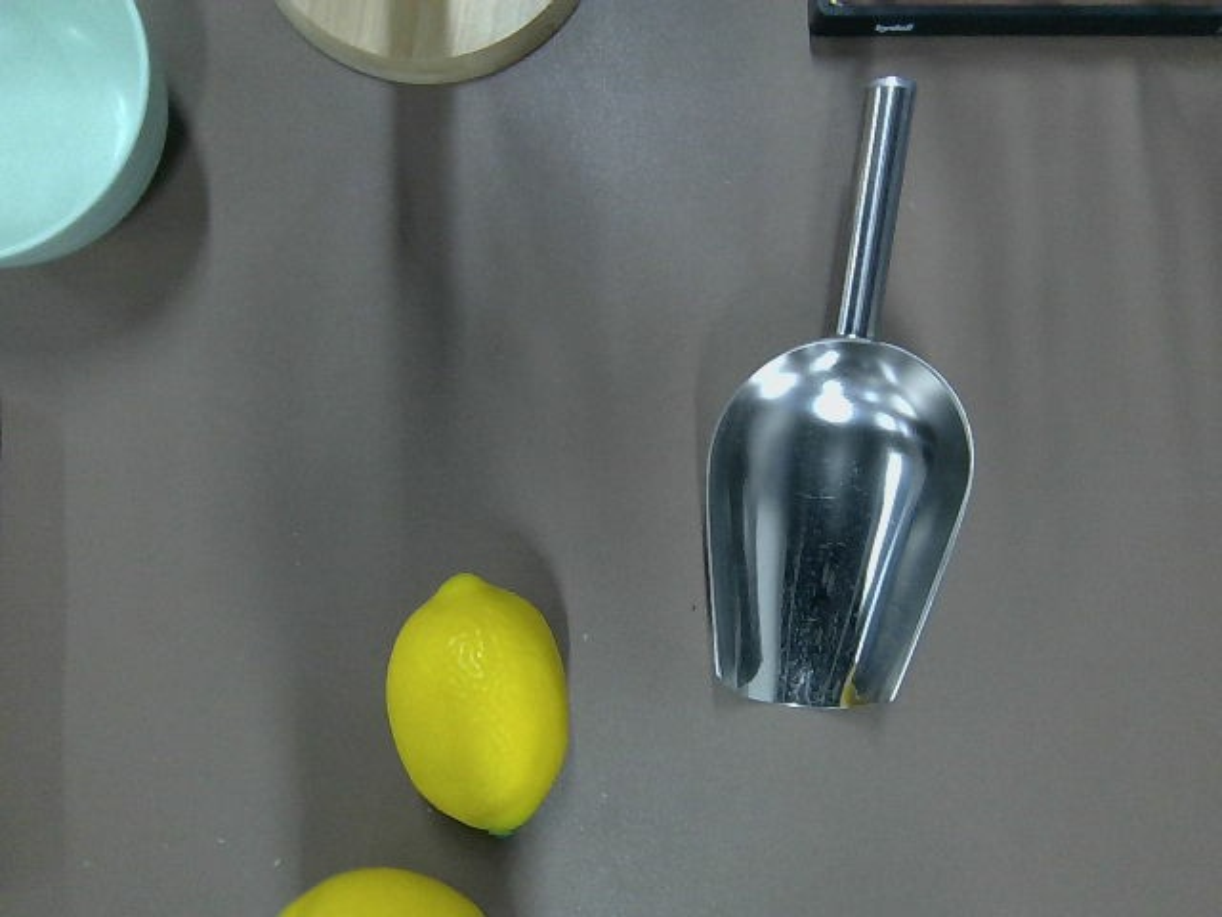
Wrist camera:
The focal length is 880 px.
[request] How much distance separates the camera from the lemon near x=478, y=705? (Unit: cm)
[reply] 29.9 cm
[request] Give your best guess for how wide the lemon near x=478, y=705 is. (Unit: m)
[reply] 0.070 m
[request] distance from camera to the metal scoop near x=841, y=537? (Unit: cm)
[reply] 33.3 cm
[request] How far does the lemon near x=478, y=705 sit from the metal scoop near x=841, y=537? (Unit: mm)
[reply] 146 mm
